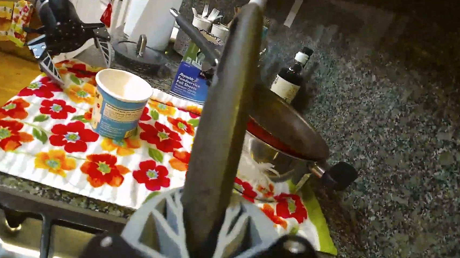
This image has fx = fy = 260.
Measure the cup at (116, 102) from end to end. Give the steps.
True span ≈ 11.5 cm
Edges: (102, 135), (129, 72)
Span in pixels = √((129 - 102)² + (135 - 72)²) = 69 px
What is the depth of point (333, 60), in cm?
66.5
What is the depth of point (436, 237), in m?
0.291
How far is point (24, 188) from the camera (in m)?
0.274
